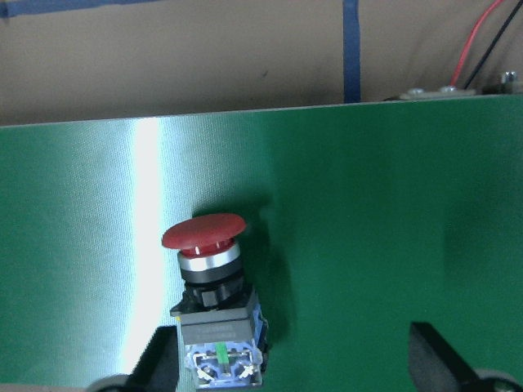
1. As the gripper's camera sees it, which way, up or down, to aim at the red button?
up
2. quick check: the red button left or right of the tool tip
left
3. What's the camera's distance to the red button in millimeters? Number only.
161
